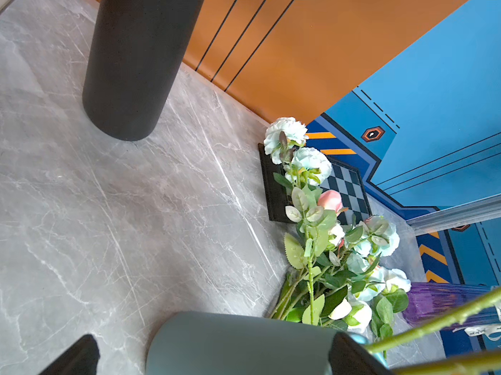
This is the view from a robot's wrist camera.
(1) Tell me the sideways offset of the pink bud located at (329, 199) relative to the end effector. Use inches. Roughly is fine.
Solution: 8 in right
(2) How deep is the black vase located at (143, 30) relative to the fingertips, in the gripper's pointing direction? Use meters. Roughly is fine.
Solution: 0.20 m
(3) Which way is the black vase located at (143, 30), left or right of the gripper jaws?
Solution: left
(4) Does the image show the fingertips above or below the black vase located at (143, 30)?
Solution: below
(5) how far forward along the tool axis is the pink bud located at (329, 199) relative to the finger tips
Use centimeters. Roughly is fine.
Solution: 32 cm
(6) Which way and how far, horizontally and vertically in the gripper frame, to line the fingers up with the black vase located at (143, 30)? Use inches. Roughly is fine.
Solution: 3 in left; 5 in up
